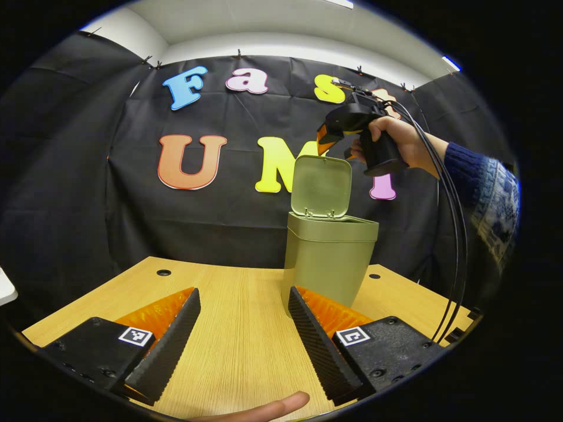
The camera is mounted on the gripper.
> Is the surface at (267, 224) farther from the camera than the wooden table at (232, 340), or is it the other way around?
The farther one is the surface at (267, 224).
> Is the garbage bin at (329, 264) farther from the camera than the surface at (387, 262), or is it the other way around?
The farther one is the surface at (387, 262).
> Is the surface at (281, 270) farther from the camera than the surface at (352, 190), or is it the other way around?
The farther one is the surface at (352, 190).
